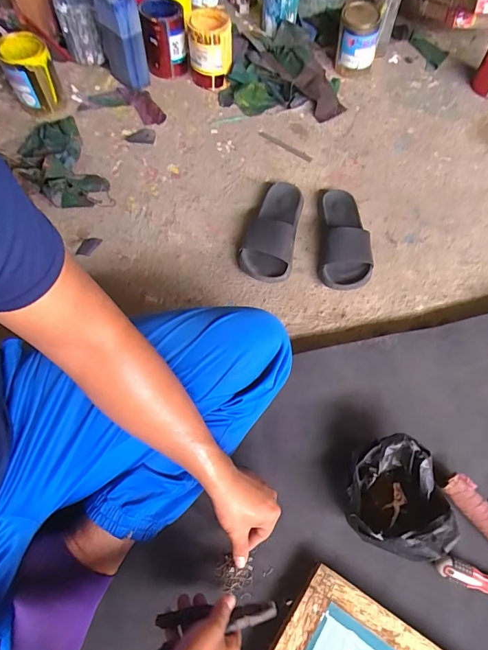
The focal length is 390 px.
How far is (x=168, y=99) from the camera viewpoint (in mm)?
1028

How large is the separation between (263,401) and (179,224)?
49.9 centimetres

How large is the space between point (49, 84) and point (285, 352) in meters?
0.836

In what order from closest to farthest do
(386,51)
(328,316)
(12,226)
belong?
(12,226) → (328,316) → (386,51)

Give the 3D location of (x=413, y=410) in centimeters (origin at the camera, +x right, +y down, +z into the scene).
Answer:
(30.4, 15.5, 67.2)

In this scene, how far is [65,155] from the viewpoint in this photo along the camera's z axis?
0.885 meters

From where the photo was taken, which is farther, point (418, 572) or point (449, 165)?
point (449, 165)

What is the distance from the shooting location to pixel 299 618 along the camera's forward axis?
0.494 metres

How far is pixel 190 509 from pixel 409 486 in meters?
0.351

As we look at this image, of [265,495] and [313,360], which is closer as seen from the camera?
[265,495]

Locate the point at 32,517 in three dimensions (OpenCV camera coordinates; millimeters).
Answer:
(-256, 236, 476)

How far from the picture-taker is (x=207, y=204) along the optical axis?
90.6 centimetres

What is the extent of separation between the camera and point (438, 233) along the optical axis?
900 millimetres

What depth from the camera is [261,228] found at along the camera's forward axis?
32.37 inches

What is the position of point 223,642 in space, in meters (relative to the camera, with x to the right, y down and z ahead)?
(-0.024, 0.363, 0.419)

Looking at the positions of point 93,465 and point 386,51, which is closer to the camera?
point 93,465

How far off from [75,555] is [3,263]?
0.392m

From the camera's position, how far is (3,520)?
0.447m

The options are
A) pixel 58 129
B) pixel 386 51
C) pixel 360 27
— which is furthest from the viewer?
pixel 386 51

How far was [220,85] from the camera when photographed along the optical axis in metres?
1.062

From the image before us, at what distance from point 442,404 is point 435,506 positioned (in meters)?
0.191

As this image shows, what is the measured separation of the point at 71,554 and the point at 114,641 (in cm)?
13.3

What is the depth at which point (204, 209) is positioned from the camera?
904 mm
